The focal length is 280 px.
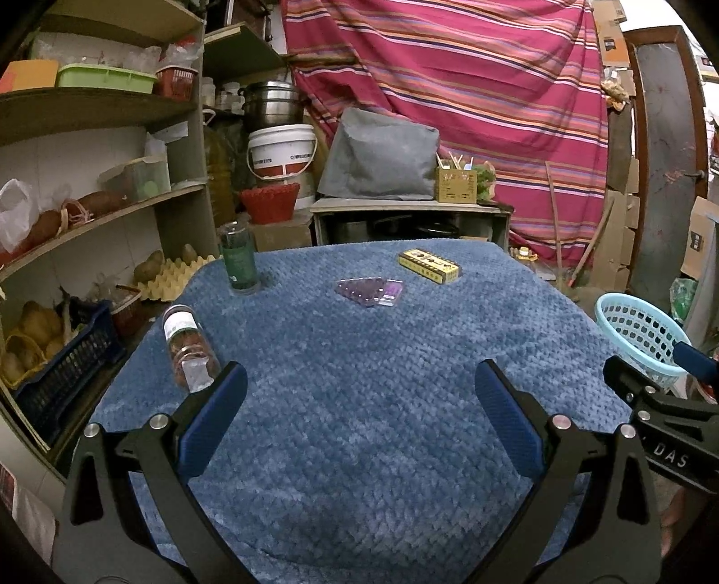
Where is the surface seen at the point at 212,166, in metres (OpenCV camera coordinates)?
(-0.559, -0.477, 0.878)

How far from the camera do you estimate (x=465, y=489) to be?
16.1 cm

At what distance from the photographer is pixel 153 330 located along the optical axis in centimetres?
36.9

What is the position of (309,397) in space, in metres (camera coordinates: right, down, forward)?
(-0.051, 0.106, 0.265)

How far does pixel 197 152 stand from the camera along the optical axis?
72.3 cm

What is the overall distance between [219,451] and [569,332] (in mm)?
443

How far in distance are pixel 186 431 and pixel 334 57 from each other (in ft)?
4.797

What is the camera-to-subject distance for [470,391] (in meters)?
0.254

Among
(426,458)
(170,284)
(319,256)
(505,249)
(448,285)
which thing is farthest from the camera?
(505,249)

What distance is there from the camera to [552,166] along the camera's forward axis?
119.5cm

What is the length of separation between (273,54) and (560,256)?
6.001 ft

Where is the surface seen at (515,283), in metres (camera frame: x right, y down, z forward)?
(0.282, -0.014, 0.451)

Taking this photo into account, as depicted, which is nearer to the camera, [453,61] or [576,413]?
[576,413]

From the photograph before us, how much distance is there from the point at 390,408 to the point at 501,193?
1412mm

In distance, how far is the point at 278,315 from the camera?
410mm

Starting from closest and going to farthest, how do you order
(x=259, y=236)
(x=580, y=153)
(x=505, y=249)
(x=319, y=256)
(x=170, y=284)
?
(x=319, y=256)
(x=170, y=284)
(x=259, y=236)
(x=505, y=249)
(x=580, y=153)

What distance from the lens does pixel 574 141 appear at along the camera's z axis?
1.082 meters

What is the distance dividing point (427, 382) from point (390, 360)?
0.176ft

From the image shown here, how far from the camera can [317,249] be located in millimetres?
614

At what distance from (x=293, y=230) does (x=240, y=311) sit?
496mm

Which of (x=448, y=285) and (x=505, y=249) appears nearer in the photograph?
(x=448, y=285)

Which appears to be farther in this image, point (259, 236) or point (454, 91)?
point (454, 91)

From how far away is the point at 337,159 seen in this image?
104.8cm
